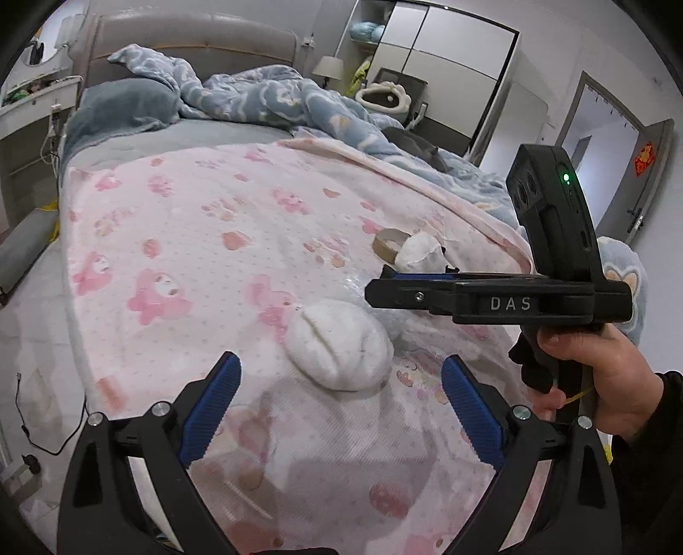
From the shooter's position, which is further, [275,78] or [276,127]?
[275,78]

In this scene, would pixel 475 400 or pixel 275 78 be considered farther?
pixel 275 78

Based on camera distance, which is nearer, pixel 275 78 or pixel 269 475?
pixel 269 475

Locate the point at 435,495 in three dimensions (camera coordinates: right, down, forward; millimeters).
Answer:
(60, 133, 116)

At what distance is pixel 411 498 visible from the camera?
0.373 ft

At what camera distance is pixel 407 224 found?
0.363 metres

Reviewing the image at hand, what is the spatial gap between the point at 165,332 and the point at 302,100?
70.9 centimetres

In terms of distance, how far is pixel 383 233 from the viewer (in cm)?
30.8

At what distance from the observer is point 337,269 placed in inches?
10.16

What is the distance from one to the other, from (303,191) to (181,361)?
0.303 meters

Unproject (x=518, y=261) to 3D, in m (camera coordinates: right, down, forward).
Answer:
(0.256, -0.031, 0.312)

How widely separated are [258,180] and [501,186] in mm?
622

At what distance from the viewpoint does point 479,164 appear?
75.05 inches

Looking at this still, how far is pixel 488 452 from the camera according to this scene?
2.44 inches

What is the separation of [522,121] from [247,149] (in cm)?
239.3

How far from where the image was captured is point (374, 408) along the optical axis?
158 mm

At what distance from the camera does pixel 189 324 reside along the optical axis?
0.539 feet
